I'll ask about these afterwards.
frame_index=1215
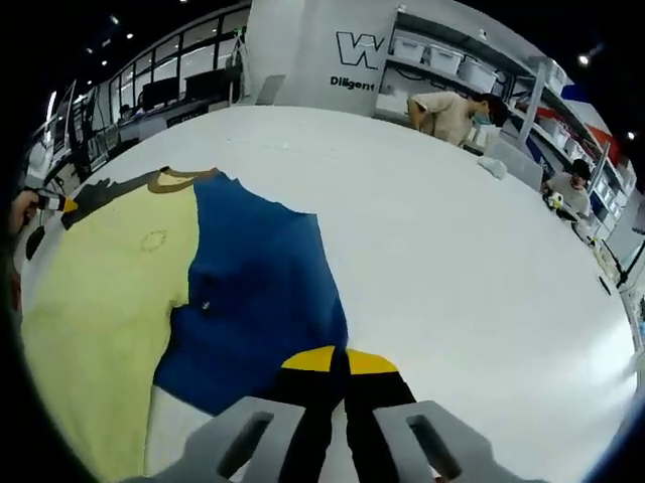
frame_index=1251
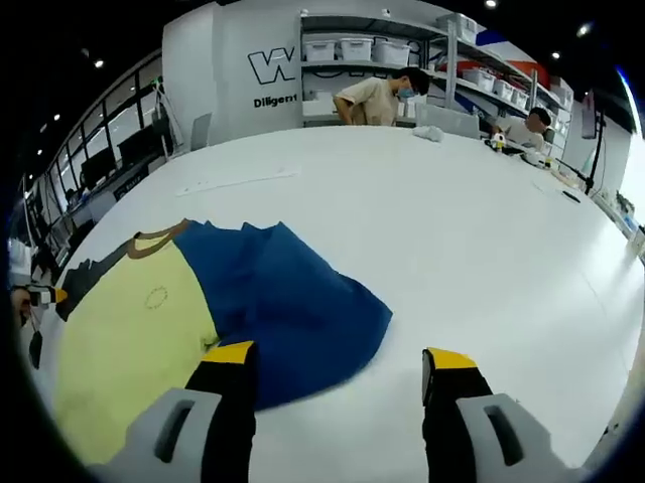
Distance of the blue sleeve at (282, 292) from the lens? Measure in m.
approx. 0.153 meters

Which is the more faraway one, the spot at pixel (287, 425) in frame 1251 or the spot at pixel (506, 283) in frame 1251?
the spot at pixel (506, 283) in frame 1251

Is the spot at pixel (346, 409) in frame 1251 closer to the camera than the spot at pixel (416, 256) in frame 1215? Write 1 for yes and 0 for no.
1

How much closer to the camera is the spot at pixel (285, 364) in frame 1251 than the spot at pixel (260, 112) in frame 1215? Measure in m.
0.542 meters

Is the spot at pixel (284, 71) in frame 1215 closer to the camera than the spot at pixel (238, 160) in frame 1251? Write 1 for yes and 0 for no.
0

